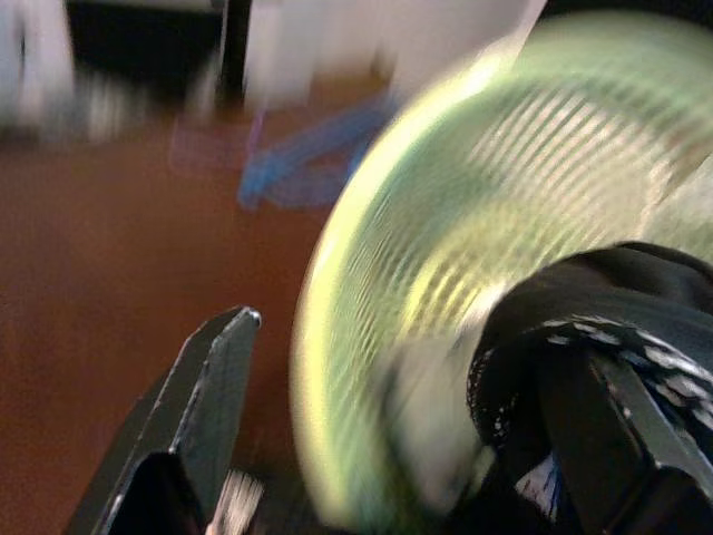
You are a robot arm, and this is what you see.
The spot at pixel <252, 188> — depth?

491 mm

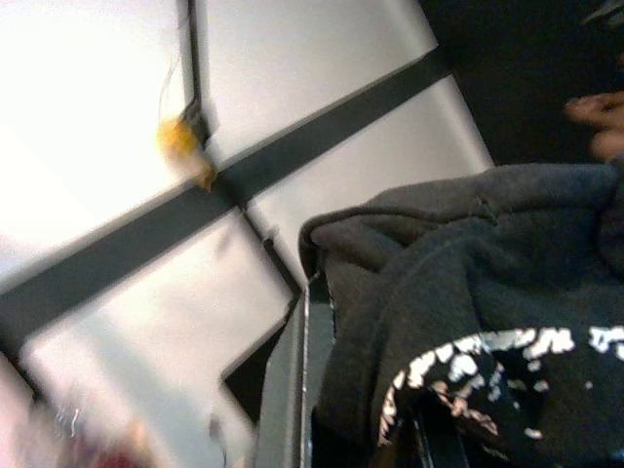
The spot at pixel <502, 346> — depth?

62 mm

